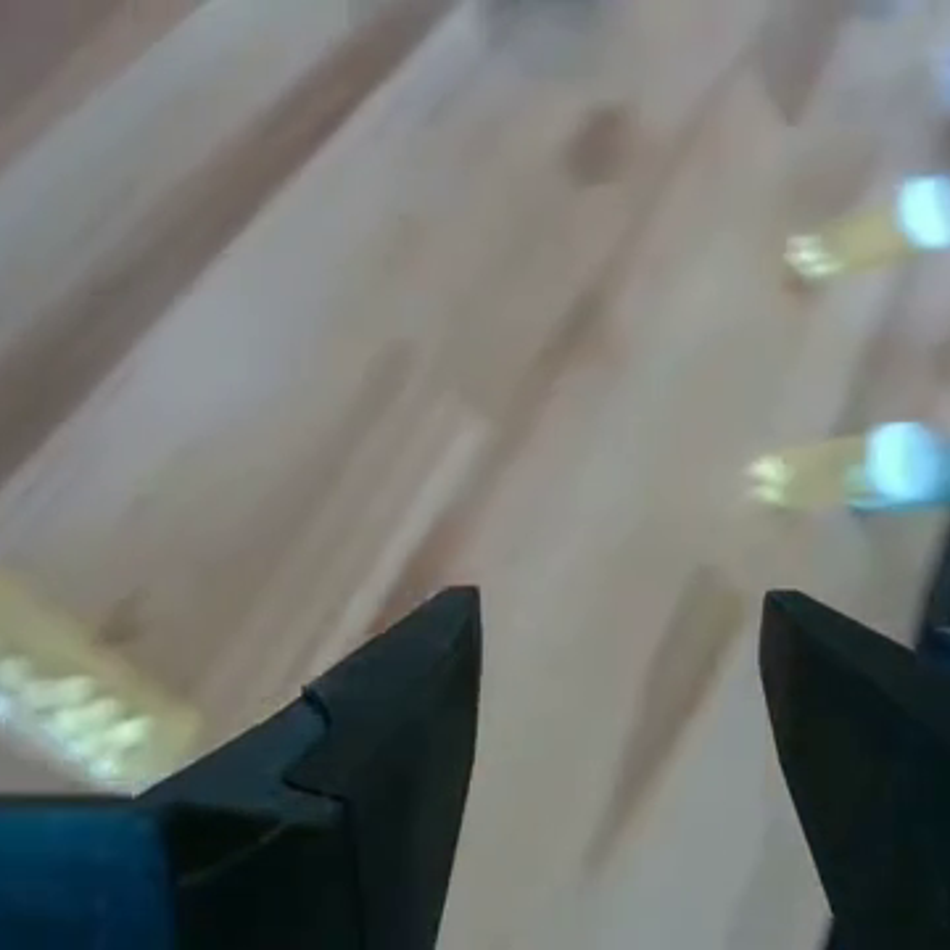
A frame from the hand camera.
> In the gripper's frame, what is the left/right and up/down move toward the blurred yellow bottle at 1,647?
Left by 13.3cm, down by 4.3cm.
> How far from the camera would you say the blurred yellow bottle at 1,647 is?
18.7cm.
